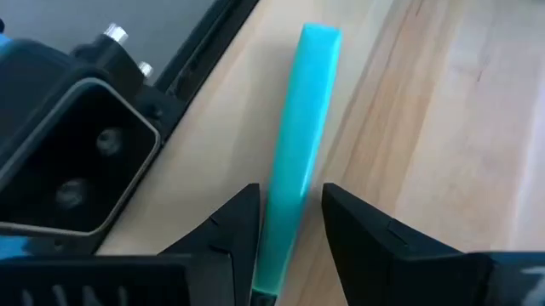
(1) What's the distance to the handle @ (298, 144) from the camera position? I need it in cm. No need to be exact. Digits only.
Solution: 10
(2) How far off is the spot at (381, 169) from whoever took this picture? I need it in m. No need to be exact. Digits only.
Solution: 0.12
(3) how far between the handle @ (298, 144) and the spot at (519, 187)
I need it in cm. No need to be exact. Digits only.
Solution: 10
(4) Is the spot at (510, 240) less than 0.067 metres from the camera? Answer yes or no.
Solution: no
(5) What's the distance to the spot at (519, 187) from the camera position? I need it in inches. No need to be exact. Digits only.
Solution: 5
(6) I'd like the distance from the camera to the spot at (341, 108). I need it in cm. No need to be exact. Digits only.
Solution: 13
